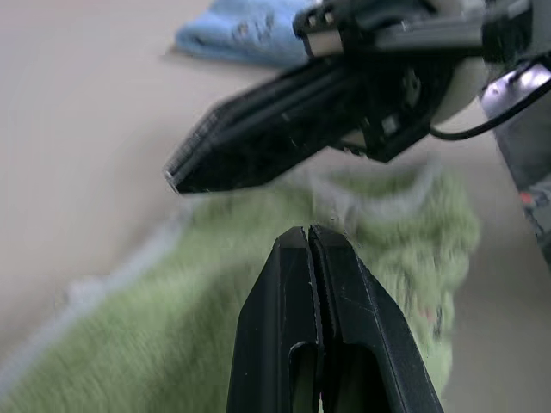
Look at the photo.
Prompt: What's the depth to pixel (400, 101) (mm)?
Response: 123mm

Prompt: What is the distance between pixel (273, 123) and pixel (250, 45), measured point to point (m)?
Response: 0.292m

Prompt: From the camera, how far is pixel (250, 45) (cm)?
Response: 35.8cm

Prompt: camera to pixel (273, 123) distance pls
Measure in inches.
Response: 4.2in

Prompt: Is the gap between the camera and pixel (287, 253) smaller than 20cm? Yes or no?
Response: yes

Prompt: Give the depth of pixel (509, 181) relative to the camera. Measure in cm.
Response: 24.5cm

